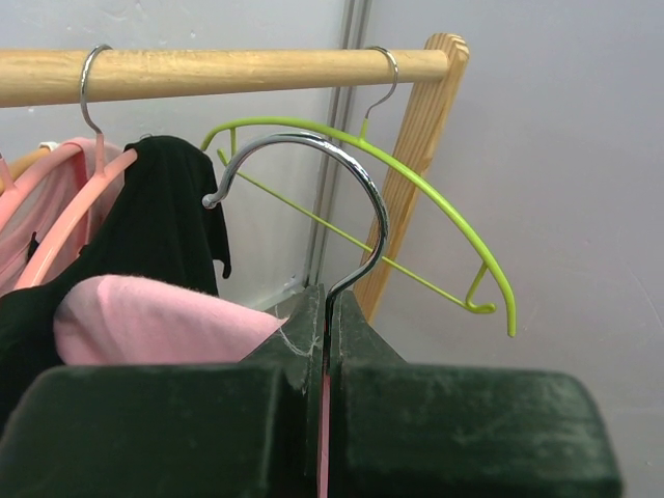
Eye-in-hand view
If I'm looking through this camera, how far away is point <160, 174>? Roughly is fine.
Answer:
Roughly 338 millimeters
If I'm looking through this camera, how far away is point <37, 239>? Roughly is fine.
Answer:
Roughly 265 millimeters
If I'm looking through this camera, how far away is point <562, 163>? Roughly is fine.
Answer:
Roughly 513 millimeters
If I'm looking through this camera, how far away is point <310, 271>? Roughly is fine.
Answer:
Roughly 944 millimeters
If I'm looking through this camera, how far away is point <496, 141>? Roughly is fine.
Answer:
Roughly 563 millimeters
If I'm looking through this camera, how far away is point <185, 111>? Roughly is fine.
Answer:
Roughly 537 millimeters
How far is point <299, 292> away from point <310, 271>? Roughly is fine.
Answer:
Roughly 55 millimeters
